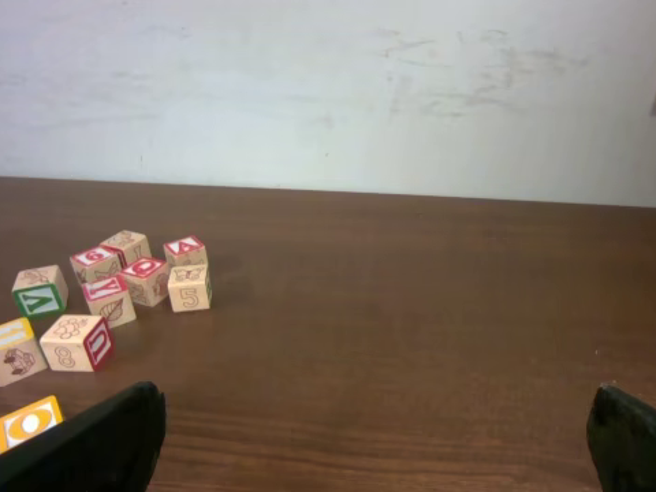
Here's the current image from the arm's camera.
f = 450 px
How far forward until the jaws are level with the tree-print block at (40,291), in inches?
9.9in from the fingertips.
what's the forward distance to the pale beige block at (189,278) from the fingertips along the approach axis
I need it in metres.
Roughly 0.269m.
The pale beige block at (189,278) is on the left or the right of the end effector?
The pale beige block at (189,278)? left.
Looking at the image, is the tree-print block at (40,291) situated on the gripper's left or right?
Going by the photo, left.
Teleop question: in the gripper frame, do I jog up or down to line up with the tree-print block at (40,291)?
For pointing at the tree-print block at (40,291), the required vertical shift in the gripper frame is down.
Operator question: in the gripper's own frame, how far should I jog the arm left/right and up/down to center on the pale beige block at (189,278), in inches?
It's 6.5in to the left and 4.6in down in the gripper's frame.
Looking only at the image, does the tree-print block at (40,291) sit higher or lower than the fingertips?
In the image, the tree-print block at (40,291) appears higher than the fingertips.
